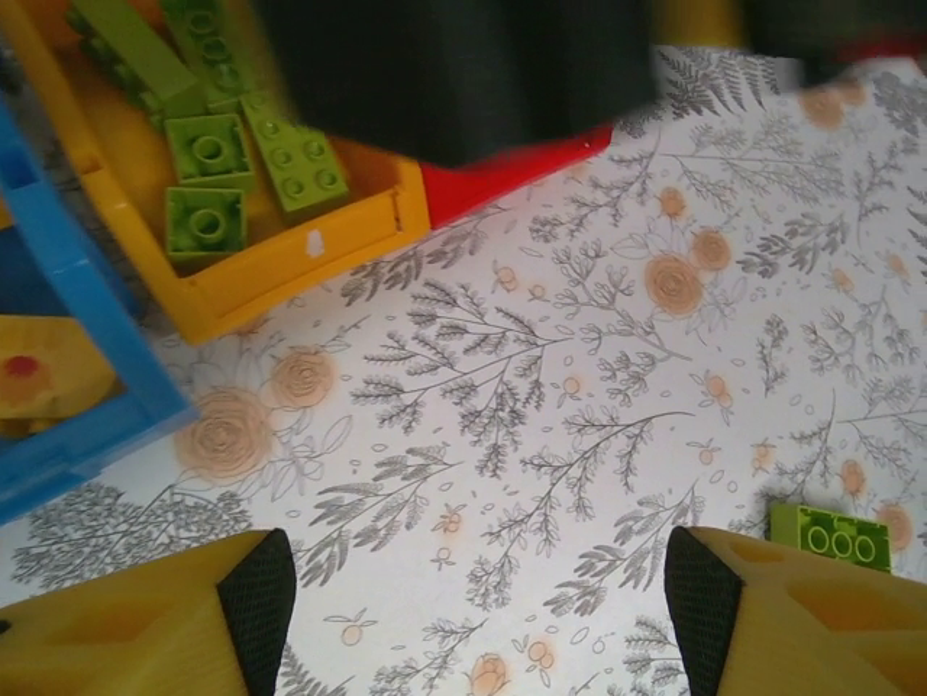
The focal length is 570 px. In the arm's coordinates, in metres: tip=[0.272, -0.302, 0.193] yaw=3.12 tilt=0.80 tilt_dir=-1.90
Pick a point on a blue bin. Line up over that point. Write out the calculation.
Blue bin: at (55, 274)
Spot straight below the gripper: (360, 537)
Gap right in the picture ≈ -0.094 m
Gap up in the picture ≈ 0.068 m
Picture right, in the arm's axes = (cos(yaw), sin(yaw)) = (cos(3.12), sin(3.12)) = (-1.000, 0.022)
Picture up, in the arm's axes = (-sin(yaw), cos(yaw)) = (-0.022, -1.000)
Move = gap right × picture right + gap up × picture up = -0.094 × (-1.000, 0.022) + 0.068 × (-0.022, -1.000) = (0.093, -0.070) m
New position = tip + move = (0.272, -0.302) + (0.093, -0.070) = (0.365, -0.372) m
Length of the move = √(0.093² + (-0.070)²) = 0.116 m
Already lined up (within 0.02 m)? 0.116 ≥ 0.02, so no
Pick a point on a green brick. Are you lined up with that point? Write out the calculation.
Green brick: at (207, 145)
Spot straight below the gripper: (360, 537)
Gap right in the picture ≈ -0.081 m
Gap up in the picture ≈ 0.171 m
Picture right, in the arm's axes = (cos(yaw), sin(yaw)) = (cos(3.12), sin(3.12)) = (-1.000, 0.022)
Picture up, in the arm's axes = (-sin(yaw), cos(yaw)) = (-0.022, -1.000)
Move = gap right × picture right + gap up × picture up = -0.081 × (-1.000, 0.022) + 0.171 × (-0.022, -1.000) = (0.077, -0.173) m
New position = tip + move = (0.272, -0.302) + (0.077, -0.173) = (0.349, -0.475) m
Length of the move = √(0.077² + (-0.173)²) = 0.189 m
Lined up (within 0.02 m)? 0.189 ≥ 0.02, so no
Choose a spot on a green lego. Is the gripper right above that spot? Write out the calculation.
Green lego: at (832, 535)
Spot straight below the gripper: (360, 537)
Gap right in the picture ≈ 0.250 m
Gap up in the picture ≈ -0.003 m
Picture right, in the arm's axes = (cos(yaw), sin(yaw)) = (cos(3.12), sin(3.12)) = (-1.000, 0.022)
Picture up, in the arm's axes = (-sin(yaw), cos(yaw)) = (-0.022, -1.000)
Move = gap right × picture right + gap up × picture up = 0.250 × (-1.000, 0.022) + (-0.003) × (-0.022, -1.000) = (-0.250, 0.009) m
New position = tip + move = (0.272, -0.302) + (-0.250, 0.009) = (0.022, -0.293) m
Length of the move = √((-0.250)² + 0.009²) = 0.250 m
Lined up (within 0.02 m)? 0.250 ≥ 0.02, so no
